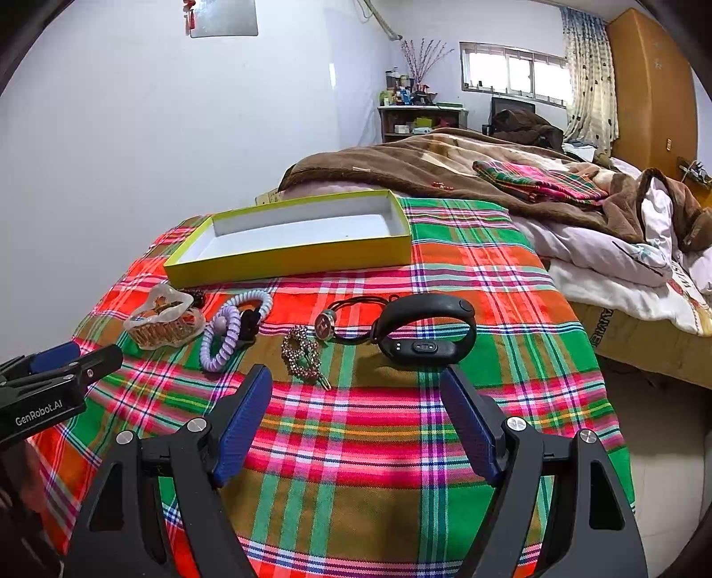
Can you tell how far the spot at pixel column 320, row 178 is from the camera, in metres? No need to be exact. Number only.
0.57
How far is the beaded brooch from where the picture was taken, in metres? No need to be exact. Number only.
0.19
For the log: distance between the spot at pixel column 239, row 365 and the spot at pixel column 540, row 217, in metres? No need to be exact. Number only.
0.56
Say the depth of the round charm. Give it in metres. No need to be exact. Number only.
0.20
Locate a plaid blanket with one point.
column 356, row 445
